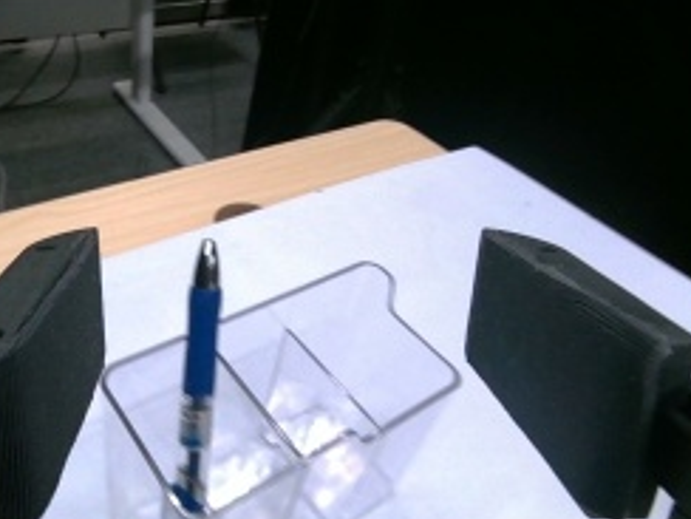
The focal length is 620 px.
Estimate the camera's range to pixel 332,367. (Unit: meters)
The camera is 0.295 m from pixel 332,367.
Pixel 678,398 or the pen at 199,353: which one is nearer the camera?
I'd say pixel 678,398.
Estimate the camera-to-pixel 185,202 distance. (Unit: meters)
It's roughly 0.472 m from the lens.
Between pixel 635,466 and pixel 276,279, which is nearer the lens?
Pixel 635,466, it seems.
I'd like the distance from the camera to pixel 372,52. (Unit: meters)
The depth is 1.420 m.
